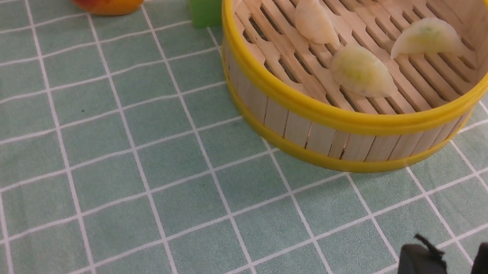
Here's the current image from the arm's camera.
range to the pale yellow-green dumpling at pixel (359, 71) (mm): 350
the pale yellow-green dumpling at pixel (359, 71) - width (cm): 3.0
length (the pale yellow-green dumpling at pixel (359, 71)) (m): 0.055
